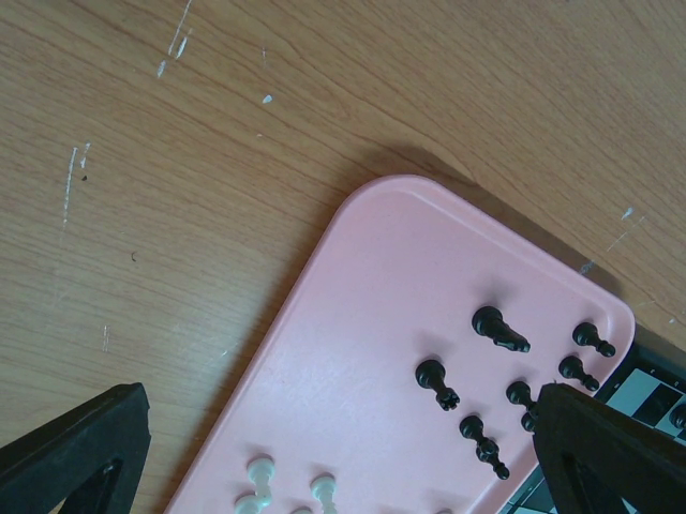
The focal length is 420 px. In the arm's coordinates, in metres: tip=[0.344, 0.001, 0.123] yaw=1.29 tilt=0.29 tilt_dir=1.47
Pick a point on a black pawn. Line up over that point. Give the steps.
Black pawn: at (584, 334)
Spot straight below the gripper: (275, 247)
Gap right in the picture: about 0.186 m
Gap up in the picture: about -0.073 m
Picture right, in the arm's axes = (cos(yaw), sin(yaw)) = (cos(1.29), sin(1.29)) = (0.277, 0.961)
Picture up, in the arm's axes = (-sin(yaw), cos(yaw)) = (-0.961, 0.277)
Move = gap right * picture right + gap up * picture up = 0.186 * (0.277, 0.961) + (-0.073) * (-0.961, 0.277) = (0.122, 0.159) m
New position = tip + move = (0.344, 0.001) + (0.122, 0.159) = (0.466, 0.160) m
Distance to move = sqrt(0.122^2 + 0.159^2) = 0.200 m
Lined up before moving (within 0.02 m)? 0.200 >= 0.02, so no
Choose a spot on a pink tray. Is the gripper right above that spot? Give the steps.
Pink tray: at (408, 259)
Spot straight below the gripper: (275, 247)
Gap right in the picture: about 0.066 m
Gap up in the picture: about -0.012 m
Picture right, in the arm's axes = (cos(yaw), sin(yaw)) = (cos(1.29), sin(1.29)) = (0.277, 0.961)
Picture up, in the arm's axes = (-sin(yaw), cos(yaw)) = (-0.961, 0.277)
Move = gap right * picture right + gap up * picture up = 0.066 * (0.277, 0.961) + (-0.012) * (-0.961, 0.277) = (0.030, 0.060) m
New position = tip + move = (0.344, 0.001) + (0.030, 0.060) = (0.374, 0.061) m
Distance to move = sqrt(0.030^2 + 0.060^2) = 0.067 m
Lined up (within 0.02 m)? 0.067 >= 0.02, so no
